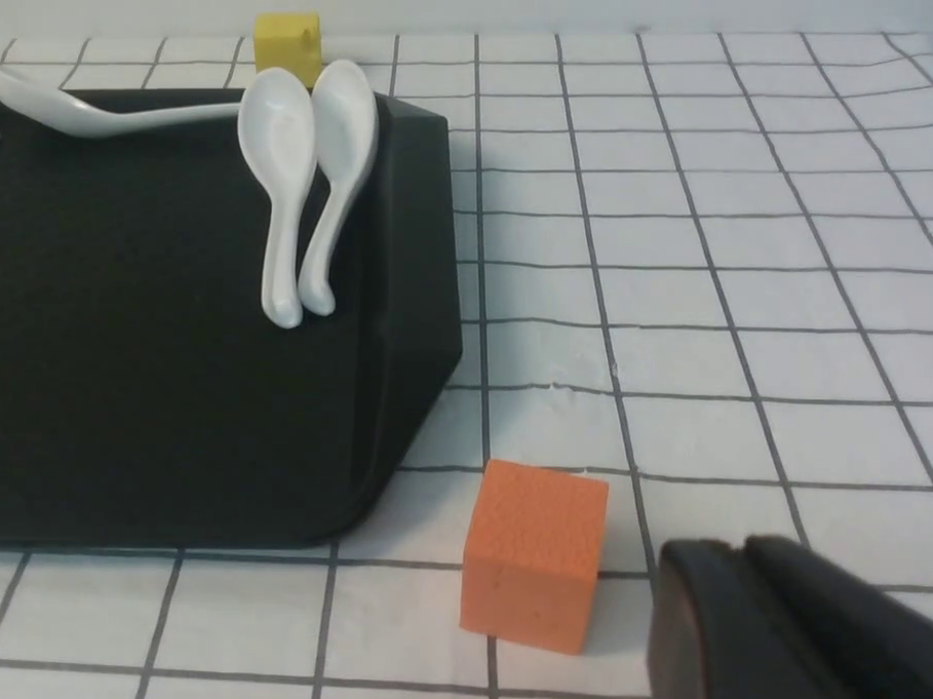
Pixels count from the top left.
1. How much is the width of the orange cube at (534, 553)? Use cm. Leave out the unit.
3.3
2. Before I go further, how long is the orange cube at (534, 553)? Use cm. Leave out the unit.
4.9
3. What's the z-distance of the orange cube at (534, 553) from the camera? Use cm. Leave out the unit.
23.4
